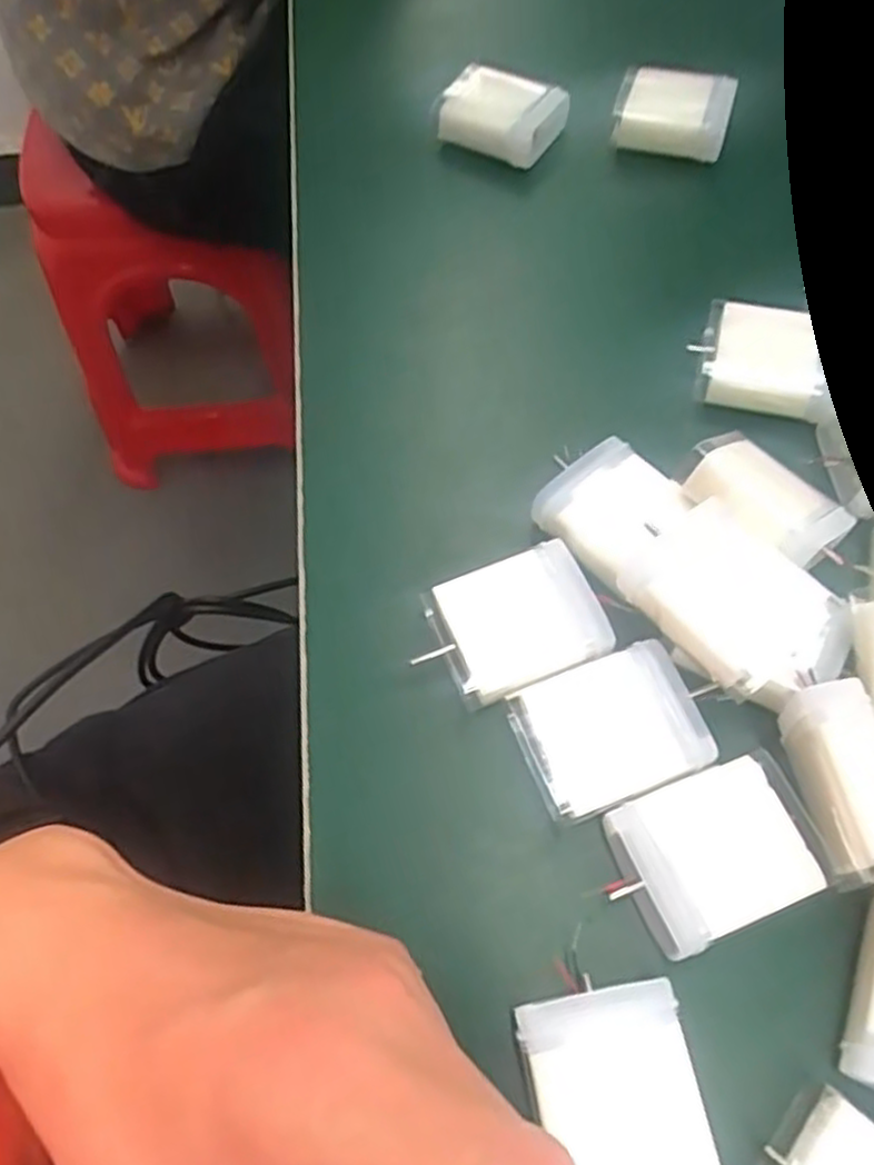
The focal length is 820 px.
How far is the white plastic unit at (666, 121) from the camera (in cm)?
37.5
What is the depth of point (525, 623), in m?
0.256
